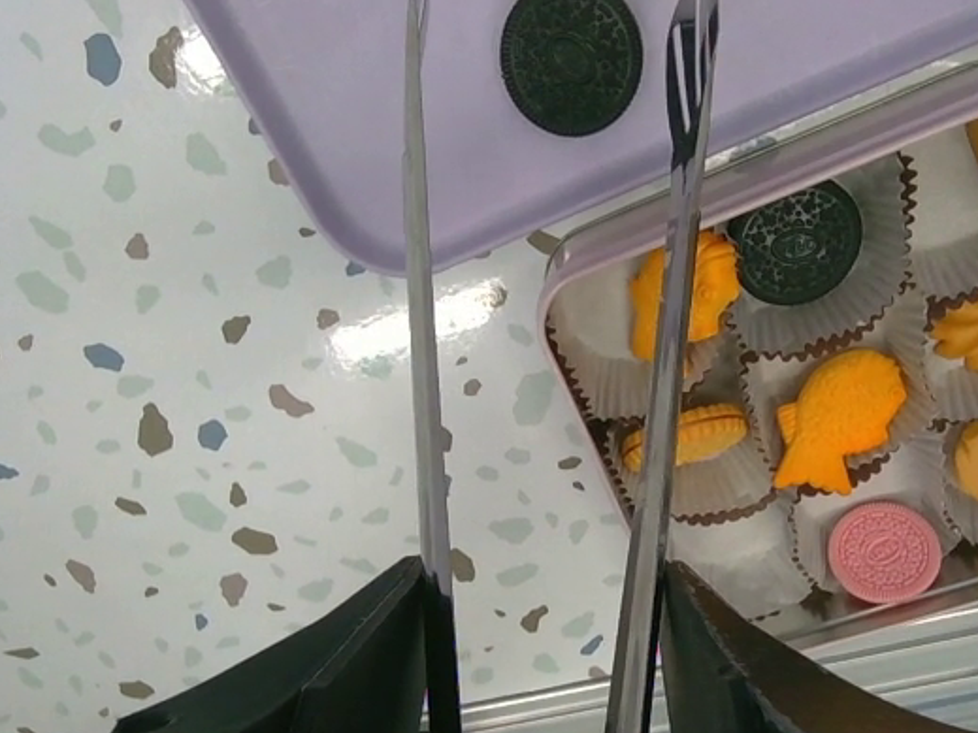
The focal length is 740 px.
The width across the pink cookie near (884, 549) works out to 1.8 inches.
